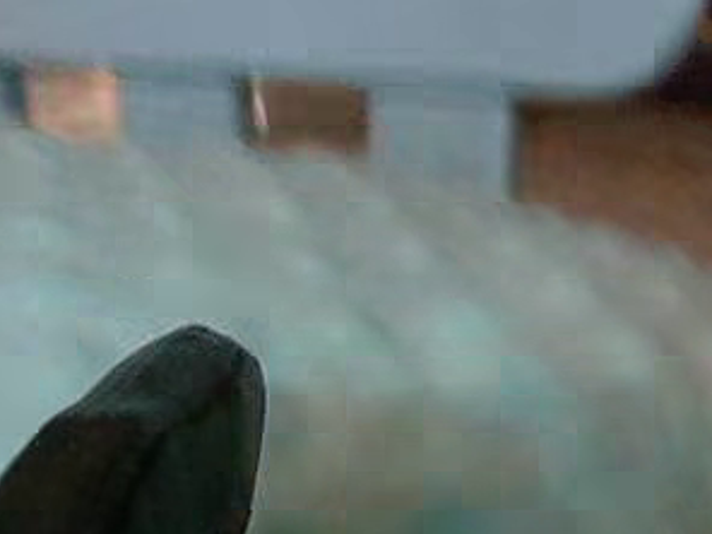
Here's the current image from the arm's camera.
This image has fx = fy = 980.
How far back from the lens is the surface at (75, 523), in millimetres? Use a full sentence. The depth of the surface at (75, 523) is 70 mm.
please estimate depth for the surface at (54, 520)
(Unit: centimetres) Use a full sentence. From where the picture was taken, the surface at (54, 520) is about 7.0 cm away.
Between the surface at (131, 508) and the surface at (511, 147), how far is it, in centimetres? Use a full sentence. A straight line from the surface at (511, 147) to the surface at (131, 508) would be 23.7 cm long.
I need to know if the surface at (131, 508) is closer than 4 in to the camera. yes
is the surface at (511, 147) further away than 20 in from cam no
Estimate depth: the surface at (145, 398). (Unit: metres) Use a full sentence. The range from the camera to the surface at (145, 398) is 0.077 m.
